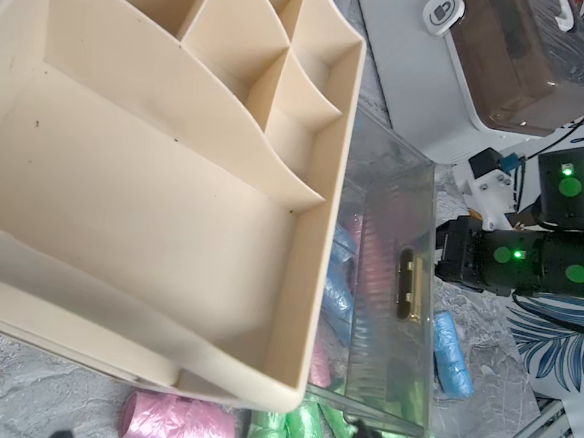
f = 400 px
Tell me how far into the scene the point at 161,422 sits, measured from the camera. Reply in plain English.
The point at 161,422 sits 13.2 inches from the camera.

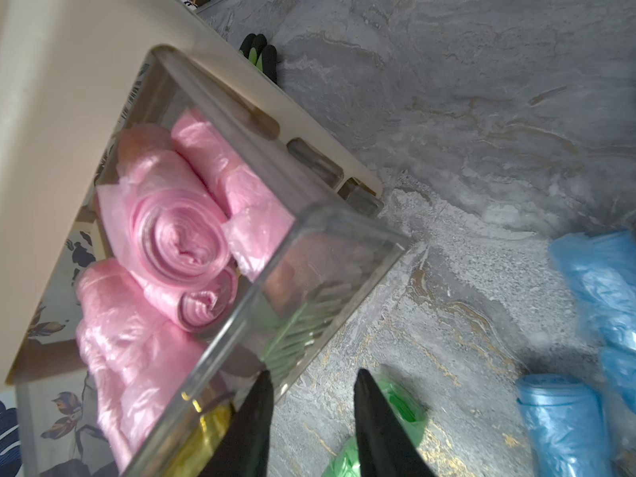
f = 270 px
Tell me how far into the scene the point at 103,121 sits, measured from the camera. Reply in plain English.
The point at 103,121 sits 3.1 inches from the camera.

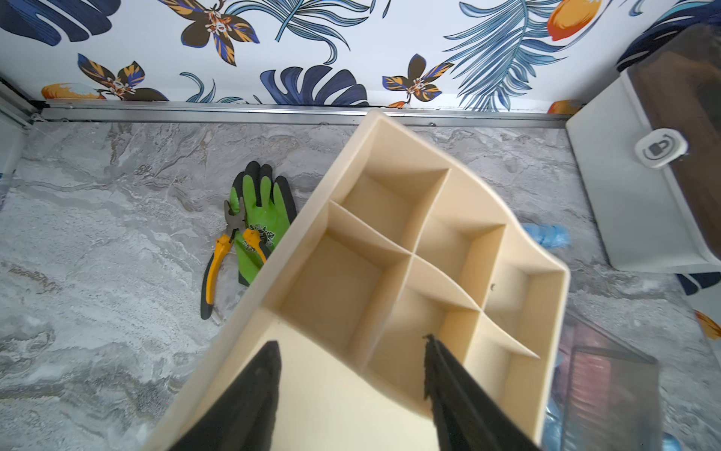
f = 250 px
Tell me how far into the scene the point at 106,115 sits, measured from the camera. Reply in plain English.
The point at 106,115 sits 16.6 inches from the camera.

